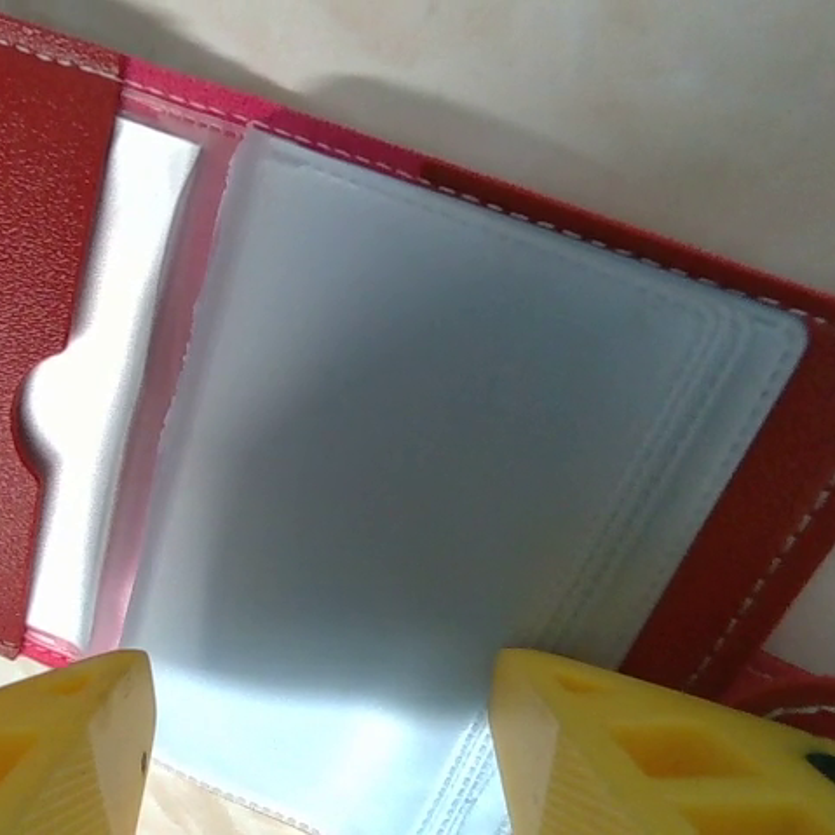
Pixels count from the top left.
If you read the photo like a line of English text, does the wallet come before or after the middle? before
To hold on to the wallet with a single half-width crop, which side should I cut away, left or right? right
